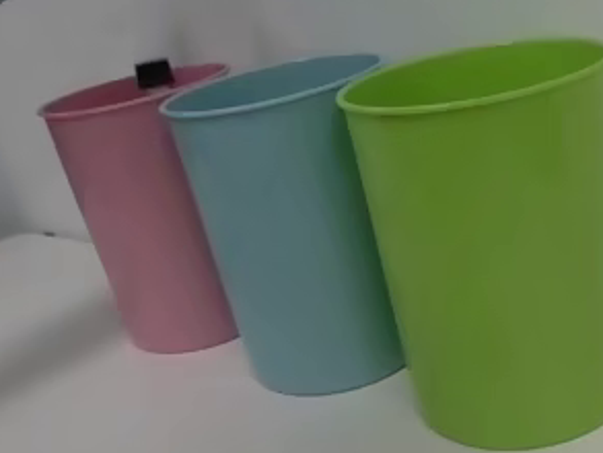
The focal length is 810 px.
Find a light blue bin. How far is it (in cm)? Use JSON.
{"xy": [291, 225], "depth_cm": 54.3}
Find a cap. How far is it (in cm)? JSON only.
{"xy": [153, 66], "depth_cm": 68.7}
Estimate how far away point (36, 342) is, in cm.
80.1
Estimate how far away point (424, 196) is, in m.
0.444
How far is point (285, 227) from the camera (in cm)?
54.4
